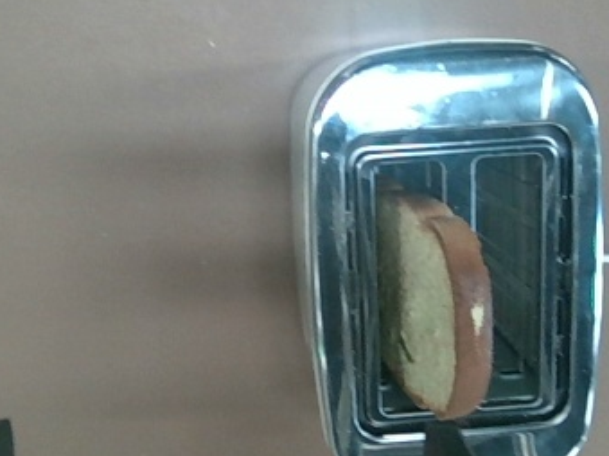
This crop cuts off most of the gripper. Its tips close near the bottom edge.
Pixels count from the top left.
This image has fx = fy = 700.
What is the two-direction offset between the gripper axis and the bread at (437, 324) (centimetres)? Right 9.1 cm, then down 2.5 cm.
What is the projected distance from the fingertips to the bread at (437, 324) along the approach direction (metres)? 0.165 m.
